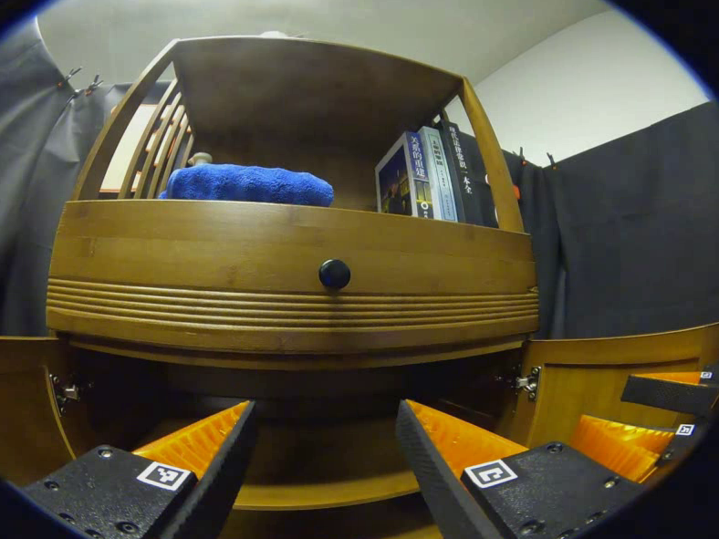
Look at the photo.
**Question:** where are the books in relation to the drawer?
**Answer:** the books are standing on the shelf above the drawer, at the right end.

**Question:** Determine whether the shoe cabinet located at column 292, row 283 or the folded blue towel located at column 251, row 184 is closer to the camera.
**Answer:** The shoe cabinet

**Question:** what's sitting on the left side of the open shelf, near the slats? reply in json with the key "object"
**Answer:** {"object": "blue towel"}

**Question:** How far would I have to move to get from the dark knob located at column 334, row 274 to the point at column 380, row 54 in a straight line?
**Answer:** 45.9 cm

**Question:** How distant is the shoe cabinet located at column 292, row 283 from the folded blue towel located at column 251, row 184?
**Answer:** 12.7 cm

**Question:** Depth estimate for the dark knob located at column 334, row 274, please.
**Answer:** 22.3 cm

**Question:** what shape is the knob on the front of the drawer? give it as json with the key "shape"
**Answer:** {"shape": "round"}

